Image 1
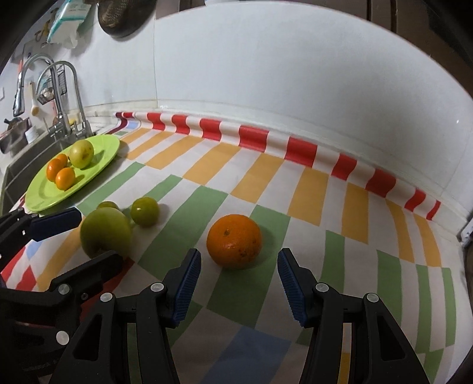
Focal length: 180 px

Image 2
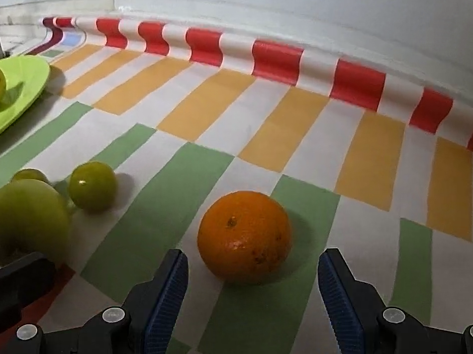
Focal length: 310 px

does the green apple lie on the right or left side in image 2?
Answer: left
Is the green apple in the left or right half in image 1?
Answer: left
